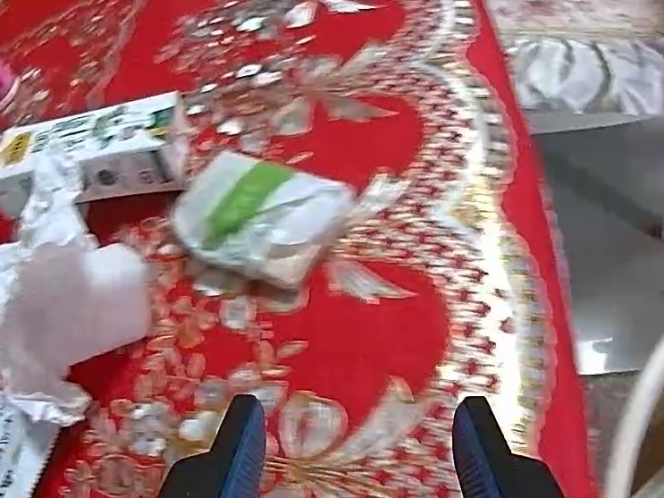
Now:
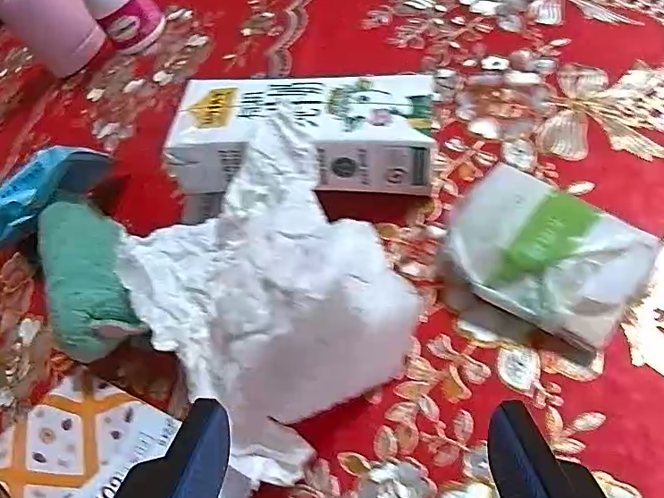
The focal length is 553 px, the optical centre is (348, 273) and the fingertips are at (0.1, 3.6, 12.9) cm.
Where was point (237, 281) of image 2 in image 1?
[26, 280]
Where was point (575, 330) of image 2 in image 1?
[271, 272]
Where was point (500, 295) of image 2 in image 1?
[212, 255]
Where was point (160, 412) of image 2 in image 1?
out of view
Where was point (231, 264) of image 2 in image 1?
[28, 267]
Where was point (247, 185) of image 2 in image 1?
[36, 203]
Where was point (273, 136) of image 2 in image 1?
[50, 162]
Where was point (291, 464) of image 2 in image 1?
[70, 408]
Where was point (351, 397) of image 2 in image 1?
[106, 350]
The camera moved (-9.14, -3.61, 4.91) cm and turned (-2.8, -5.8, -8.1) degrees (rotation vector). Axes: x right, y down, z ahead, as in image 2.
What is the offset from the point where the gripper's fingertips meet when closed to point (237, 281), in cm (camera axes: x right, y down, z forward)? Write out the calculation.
Same point in image 1: (26, 280)
Lens distortion: too large to triangulate
Estimated depth ≈ 19.6 cm
Right of the camera = (x − centre x) × depth ÷ focal length = (237 − 348) × 19.6 ÷ 553 = -3.9 cm
Down from the camera = (y − centre y) × depth ÷ focal length = (281 − 273) × 19.6 ÷ 553 = 0.3 cm
From the fingertips = (right, down, depth) − fingertips = (-3.9, 0.3, 19.6) − (0.1, 3.6, 12.9) = (-4.0, -3.3, 6.7) cm
Between the fingers? no
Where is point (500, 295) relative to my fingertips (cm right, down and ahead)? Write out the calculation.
Same point in image 1: (212, 255)
Lens distortion: small
Without the rotation = (212, 255) rotated by (2.8, 5.8, 8.1) degrees = (275, 214)
Parallax in x = 275 − 500 = -225 px
Pixels from centre = 275 − 348 = -73 px
Depth = (focal length × move right − pixels from centre × move ahead) ÷ parallax = (553 × (-9.14) − (-73) × 4.91) ÷ (-225) = (-5054.42 − (-358.43)) ÷ (-225) = -4695.99 ÷ (-225) = 20.9 cm
Right of the camera = (x − centre x) × depth ÷ focal length = (500 − 348) × 20.9 ÷ 553 = 5.7 cm
Down from the camera = (y − centre y) × depth ÷ focal length = (295 − 273) × 20.9 ÷ 553 = 0.8 cm
From the fingertips = (right, down, depth) − fingertips = (5.7, 0.8, 20.9) − (0.1, 3.6, 12.9) = (5.6, -2.8, 8.0) cm
Between the fingers? no
